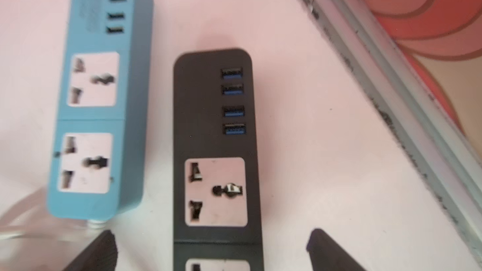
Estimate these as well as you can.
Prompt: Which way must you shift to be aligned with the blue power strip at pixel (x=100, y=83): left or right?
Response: left

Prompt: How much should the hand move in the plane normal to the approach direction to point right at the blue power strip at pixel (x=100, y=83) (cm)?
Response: 7.7 to the left, 3.9 up

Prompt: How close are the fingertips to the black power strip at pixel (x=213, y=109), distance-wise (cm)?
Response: 6.7

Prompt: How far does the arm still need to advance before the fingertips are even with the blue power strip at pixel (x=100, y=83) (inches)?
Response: 3.2

